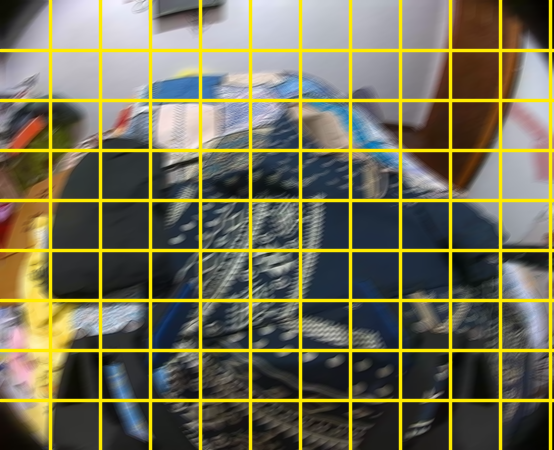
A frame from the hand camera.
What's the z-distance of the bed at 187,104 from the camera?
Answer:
18 in, roughly.
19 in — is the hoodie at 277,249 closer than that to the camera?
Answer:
Yes.
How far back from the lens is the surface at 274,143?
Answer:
The depth is 12 in.
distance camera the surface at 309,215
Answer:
I'd estimate 9 in.
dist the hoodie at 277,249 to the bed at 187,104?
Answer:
Just about 18 in.
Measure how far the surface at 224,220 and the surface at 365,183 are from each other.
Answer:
~8 in
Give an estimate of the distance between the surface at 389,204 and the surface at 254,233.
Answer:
Approximately 7 in.
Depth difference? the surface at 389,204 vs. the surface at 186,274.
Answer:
Approximately 4 in.
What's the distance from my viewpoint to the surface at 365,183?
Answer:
Around 11 in.
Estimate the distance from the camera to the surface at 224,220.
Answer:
Depth: 9 in.
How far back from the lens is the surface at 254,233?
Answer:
The surface at 254,233 sits about 8 in away.
